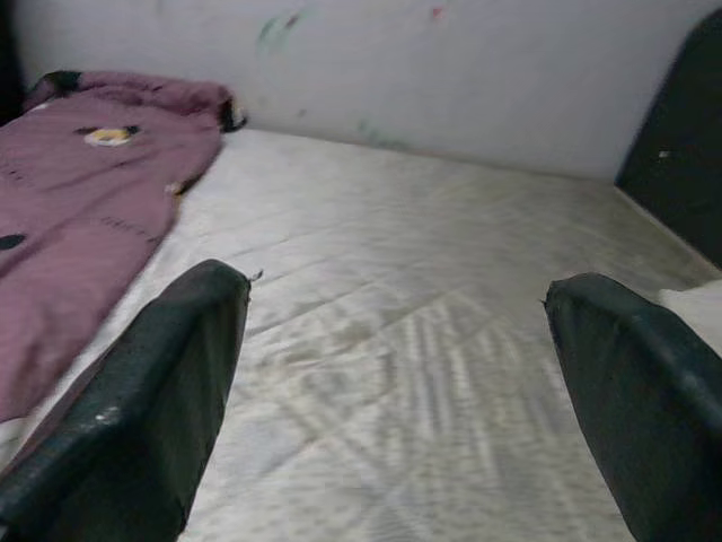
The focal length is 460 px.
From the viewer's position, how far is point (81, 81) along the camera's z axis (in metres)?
1.239

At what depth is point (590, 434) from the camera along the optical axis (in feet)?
0.287

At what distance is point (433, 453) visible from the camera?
0.537 m

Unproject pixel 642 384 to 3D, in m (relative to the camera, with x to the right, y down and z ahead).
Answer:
(0.043, 0.018, 0.071)

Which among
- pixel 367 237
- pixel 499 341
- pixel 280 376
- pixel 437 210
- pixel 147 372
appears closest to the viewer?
pixel 147 372

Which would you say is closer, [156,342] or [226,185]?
[156,342]

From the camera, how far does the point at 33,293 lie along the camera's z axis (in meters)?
0.611

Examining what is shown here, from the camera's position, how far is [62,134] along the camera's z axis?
103.8 centimetres

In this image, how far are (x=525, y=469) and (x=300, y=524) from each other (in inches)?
10.51

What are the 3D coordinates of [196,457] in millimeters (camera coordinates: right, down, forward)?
(-27, 31, 76)

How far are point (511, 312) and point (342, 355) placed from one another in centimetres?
32.8

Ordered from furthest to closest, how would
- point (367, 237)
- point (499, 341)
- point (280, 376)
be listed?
1. point (367, 237)
2. point (499, 341)
3. point (280, 376)

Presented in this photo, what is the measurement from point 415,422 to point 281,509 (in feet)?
0.626

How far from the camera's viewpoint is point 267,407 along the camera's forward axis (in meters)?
0.556

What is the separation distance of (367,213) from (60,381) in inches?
25.72

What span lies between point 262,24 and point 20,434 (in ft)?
3.723

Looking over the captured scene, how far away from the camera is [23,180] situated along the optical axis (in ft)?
2.835

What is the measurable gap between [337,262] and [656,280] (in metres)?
0.688

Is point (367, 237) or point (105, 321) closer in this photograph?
point (105, 321)

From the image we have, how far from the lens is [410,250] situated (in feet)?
3.020

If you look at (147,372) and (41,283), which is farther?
(41,283)

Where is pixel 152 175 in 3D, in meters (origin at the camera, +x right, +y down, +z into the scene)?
(-0.428, -0.189, 0.950)

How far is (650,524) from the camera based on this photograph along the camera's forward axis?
7.1cm
